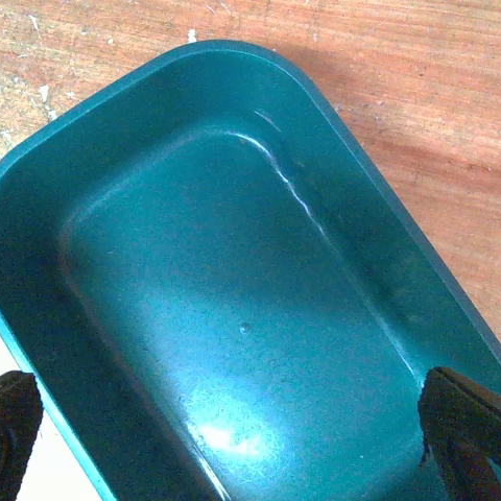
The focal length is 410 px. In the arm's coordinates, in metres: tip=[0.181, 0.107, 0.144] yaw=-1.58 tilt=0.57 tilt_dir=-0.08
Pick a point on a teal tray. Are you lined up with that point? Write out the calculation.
Teal tray: at (231, 310)
Spot straight below the gripper: (224, 331)
Offset right in the picture ≈ 0.004 m
Offset up in the picture ≈ 0.011 m
Picture right, in the arm's axes = (cos(yaw), sin(yaw)) = (cos(-1.58), sin(-1.58)) = (-0.009, -1.000)
Picture up, in the arm's axes = (-sin(yaw), cos(yaw)) = (1.000, -0.009)
Move = offset right · picture right + offset up · picture up = 0.004 · (-0.009, -1.000) + 0.011 · (1.000, -0.009) = (0.011, -0.004) m
New position = tip + move = (0.181, 0.107) + (0.011, -0.004) = (0.192, 0.103) m
Distance to move = √(0.011² + (-0.004)²) = 0.012 m
Lined up (within 0.02 m)? 0.012 < 0.02, so yes
